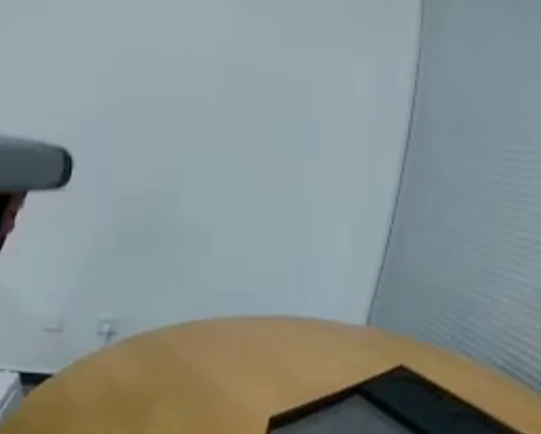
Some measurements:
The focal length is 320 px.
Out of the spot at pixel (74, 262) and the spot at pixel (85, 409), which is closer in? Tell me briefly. The spot at pixel (85, 409) is closer.
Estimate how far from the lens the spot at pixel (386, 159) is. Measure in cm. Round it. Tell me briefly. The spot at pixel (386, 159) sits about 144 cm away.
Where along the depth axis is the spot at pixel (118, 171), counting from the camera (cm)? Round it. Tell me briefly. Looks like 120 cm.
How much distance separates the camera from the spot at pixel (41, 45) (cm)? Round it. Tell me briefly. Estimated at 108 cm.
